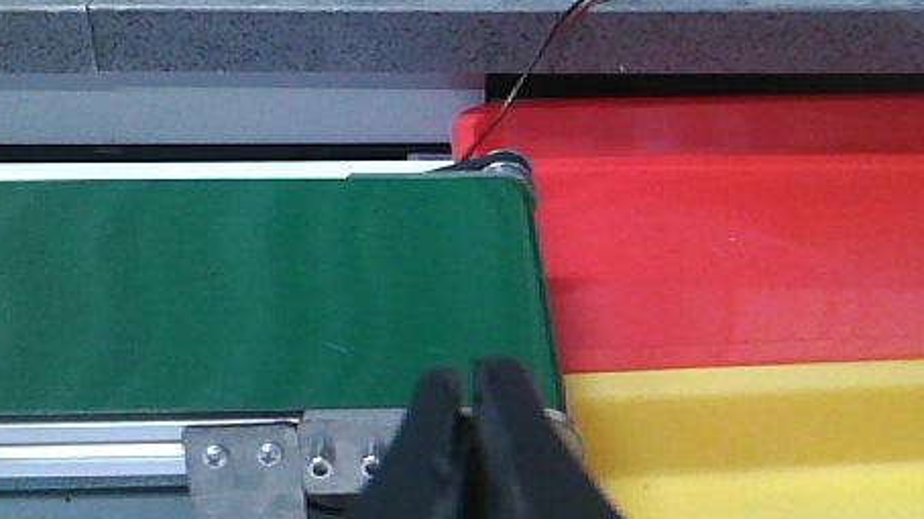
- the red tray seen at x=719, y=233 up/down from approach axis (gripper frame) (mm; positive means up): -142
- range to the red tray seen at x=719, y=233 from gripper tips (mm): 423
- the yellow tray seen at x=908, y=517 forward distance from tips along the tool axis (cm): 18.3
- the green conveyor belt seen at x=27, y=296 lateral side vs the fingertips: left
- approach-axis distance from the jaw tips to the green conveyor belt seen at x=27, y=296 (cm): 20.7
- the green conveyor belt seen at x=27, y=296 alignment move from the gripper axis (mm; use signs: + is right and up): -152, -90
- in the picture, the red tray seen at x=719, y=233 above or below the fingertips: above
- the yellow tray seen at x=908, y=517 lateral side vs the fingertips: right
